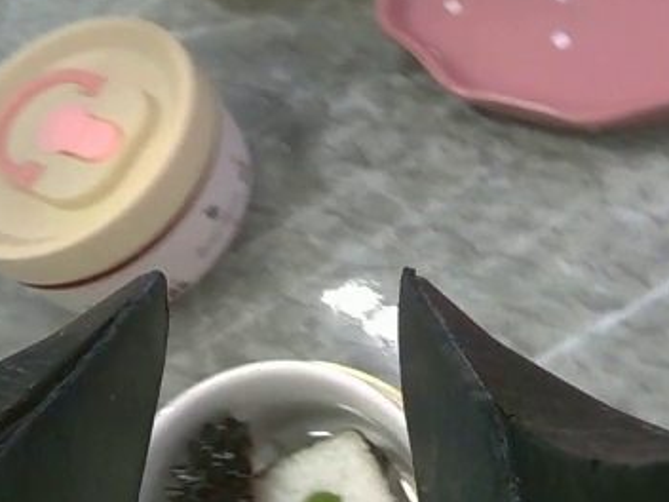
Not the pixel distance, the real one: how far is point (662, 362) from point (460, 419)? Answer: approximately 182 millimetres
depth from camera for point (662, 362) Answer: approximately 245 millimetres
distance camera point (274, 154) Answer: approximately 330 millimetres
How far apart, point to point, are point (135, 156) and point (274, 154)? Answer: approximately 73 millimetres
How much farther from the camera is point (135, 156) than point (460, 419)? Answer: approximately 188 millimetres
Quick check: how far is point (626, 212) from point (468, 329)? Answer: approximately 179 millimetres
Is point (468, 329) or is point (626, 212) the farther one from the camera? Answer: point (626, 212)
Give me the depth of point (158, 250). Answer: approximately 278 millimetres
